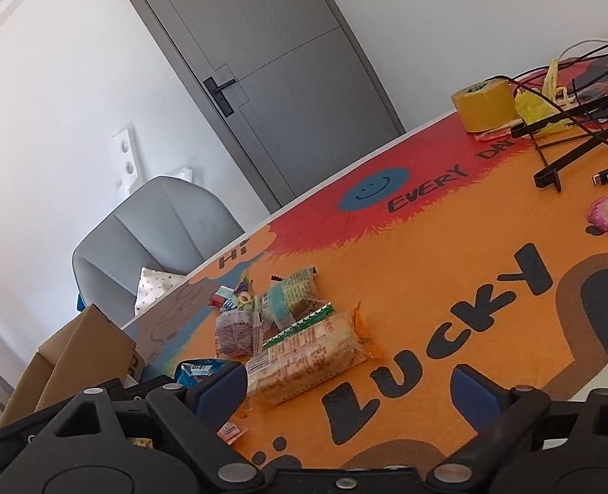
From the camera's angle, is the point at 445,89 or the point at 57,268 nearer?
the point at 445,89

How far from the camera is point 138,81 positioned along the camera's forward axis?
63.61 inches

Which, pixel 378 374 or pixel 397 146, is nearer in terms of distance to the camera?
pixel 378 374

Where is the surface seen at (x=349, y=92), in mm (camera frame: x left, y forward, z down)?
(-218, 1806, -815)

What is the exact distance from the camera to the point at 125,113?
166.4 cm

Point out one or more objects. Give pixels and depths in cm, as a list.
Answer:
- cracker pack [309,365]: 21.7 cm

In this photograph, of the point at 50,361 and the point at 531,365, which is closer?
the point at 531,365

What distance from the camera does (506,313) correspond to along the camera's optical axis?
185 mm

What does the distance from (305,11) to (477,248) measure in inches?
71.99

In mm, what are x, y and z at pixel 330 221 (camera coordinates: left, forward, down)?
(-30, 421, -29)

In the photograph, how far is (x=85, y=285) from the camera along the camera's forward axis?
0.816 metres

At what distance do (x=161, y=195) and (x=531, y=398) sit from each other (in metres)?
1.024

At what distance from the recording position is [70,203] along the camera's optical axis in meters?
1.775

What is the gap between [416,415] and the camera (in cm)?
16.9

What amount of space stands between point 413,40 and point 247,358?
4.358 feet

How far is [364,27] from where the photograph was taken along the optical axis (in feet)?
4.928

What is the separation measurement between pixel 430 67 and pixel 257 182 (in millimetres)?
1057

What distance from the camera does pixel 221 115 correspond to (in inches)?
69.20
